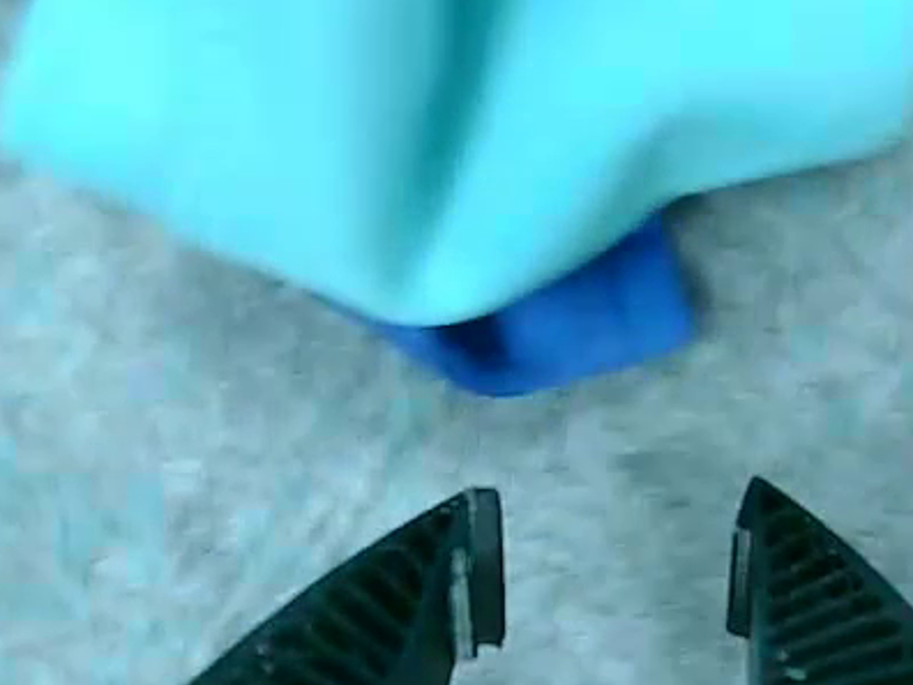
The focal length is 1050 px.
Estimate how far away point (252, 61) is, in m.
0.097
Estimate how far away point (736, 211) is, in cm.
16.4
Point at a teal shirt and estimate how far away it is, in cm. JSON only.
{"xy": [503, 17], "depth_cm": 10.7}
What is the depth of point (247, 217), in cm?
10.9
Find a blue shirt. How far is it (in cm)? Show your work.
Location: (559, 324)
Opposite edges: (438, 369), (680, 280)
Size in the image = sqrt((680 - 438)^2 + (369 - 280)^2) = 258 px
Physical size: about 3.8 cm
Depth = focal length * physical size / size in the image = 1050 * 3.8 / 258 = 15.5 cm
